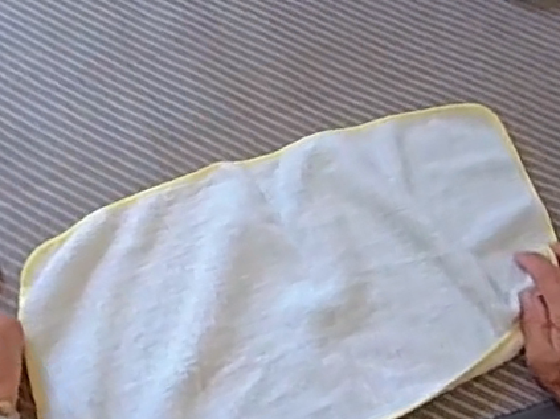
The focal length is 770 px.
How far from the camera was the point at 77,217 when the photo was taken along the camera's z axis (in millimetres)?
640

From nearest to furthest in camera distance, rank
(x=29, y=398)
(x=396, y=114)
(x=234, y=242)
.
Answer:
(x=29, y=398)
(x=234, y=242)
(x=396, y=114)

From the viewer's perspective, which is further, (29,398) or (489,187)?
(489,187)

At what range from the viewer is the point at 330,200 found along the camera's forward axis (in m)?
0.65

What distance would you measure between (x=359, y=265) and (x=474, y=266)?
0.09m

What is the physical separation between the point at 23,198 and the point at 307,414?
0.30 metres

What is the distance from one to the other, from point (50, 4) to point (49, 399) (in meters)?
0.40

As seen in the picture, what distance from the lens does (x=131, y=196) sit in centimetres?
64.6

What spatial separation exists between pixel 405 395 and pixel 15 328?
292 mm

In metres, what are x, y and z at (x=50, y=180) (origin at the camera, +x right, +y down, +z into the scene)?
(-0.198, -0.025, 0.661)

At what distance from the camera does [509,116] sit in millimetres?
712

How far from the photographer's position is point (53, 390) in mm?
561

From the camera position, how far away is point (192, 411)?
21.97 inches

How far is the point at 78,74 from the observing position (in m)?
0.72

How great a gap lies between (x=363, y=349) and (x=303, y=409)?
0.07 m

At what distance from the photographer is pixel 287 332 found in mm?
593

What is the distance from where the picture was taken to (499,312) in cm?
60.5

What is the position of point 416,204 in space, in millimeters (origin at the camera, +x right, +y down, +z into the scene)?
(116, -4, 651)

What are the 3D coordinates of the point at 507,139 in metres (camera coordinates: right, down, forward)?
(0.204, -0.063, 0.685)

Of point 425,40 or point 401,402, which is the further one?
point 425,40

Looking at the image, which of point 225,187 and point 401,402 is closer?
point 401,402

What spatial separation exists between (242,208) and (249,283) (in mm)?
64

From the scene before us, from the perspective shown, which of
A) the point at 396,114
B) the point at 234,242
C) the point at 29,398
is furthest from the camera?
the point at 396,114
